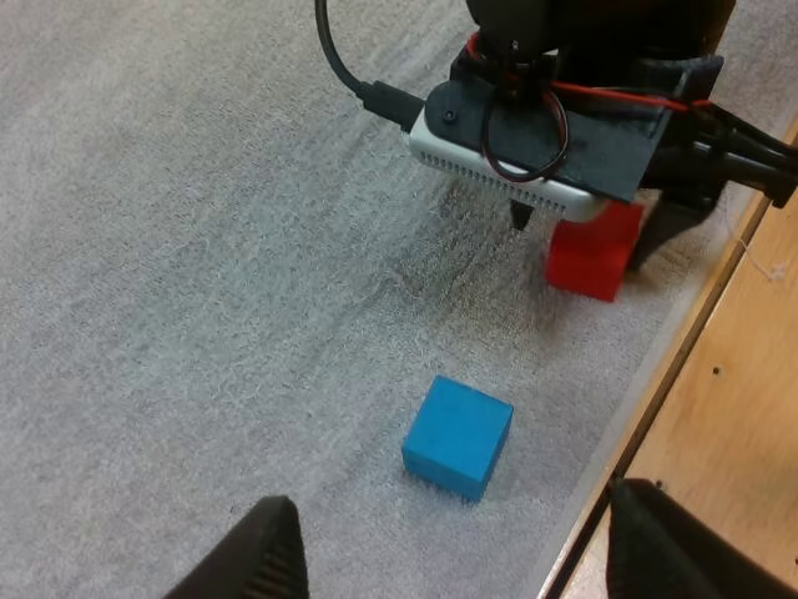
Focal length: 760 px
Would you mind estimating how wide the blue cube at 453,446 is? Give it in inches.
Probably around 1.6 inches.
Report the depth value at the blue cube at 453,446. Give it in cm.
Maybe 34.3 centimeters.
